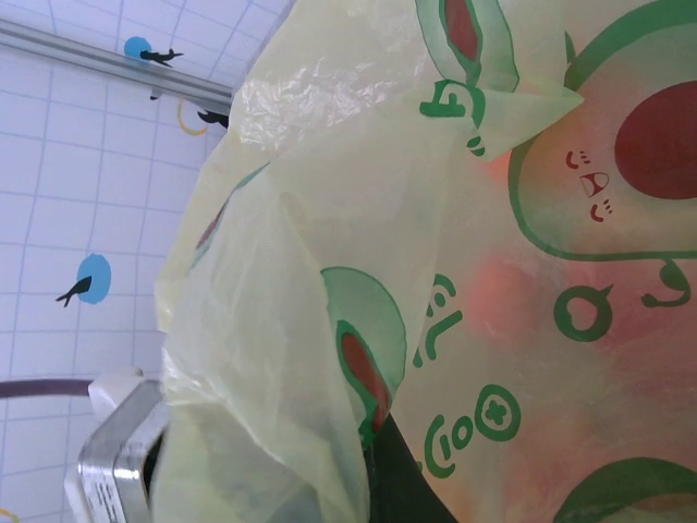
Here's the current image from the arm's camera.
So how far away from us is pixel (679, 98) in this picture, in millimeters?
159 mm.
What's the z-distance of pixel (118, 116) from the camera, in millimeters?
748 mm.
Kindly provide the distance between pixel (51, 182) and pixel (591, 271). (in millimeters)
795 mm.
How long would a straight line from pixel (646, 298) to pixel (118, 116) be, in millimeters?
834 mm.
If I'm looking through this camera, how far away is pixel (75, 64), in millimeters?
709 mm.
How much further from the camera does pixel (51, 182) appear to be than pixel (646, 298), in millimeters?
526 mm.
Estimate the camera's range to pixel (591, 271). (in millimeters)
181 mm.
